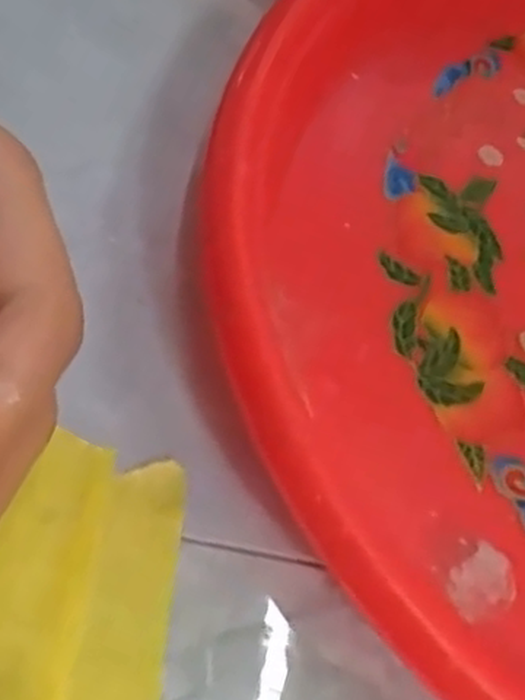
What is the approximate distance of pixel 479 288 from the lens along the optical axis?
199mm

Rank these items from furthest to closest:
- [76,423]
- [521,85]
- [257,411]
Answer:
[521,85], [76,423], [257,411]

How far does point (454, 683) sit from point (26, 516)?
8.1 centimetres

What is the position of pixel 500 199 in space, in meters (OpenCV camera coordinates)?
(0.059, -0.038, 0.210)

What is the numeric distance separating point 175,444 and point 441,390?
0.058 m

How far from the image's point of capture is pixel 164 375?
0.181 meters

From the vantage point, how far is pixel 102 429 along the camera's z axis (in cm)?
17.5

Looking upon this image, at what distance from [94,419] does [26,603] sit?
0.036m

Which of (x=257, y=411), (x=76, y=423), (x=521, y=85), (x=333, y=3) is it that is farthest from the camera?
(x=521, y=85)

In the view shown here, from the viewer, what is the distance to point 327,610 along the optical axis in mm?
168

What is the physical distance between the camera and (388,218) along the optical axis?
20.4 centimetres

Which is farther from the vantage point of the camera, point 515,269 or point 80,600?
point 515,269

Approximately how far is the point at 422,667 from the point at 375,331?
72 millimetres

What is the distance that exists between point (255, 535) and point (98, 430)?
0.038 meters

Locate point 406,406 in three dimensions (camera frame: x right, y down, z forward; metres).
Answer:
(0.030, 0.011, 0.183)

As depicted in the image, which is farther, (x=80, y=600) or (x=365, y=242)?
(x=365, y=242)

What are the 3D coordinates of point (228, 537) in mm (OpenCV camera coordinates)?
(-7, 35, 171)

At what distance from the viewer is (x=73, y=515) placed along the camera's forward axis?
16.8 centimetres

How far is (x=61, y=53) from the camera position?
229 millimetres

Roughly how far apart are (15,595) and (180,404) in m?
0.048

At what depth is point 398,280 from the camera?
0.649 ft

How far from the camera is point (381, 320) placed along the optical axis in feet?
0.632

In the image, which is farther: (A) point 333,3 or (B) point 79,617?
(A) point 333,3
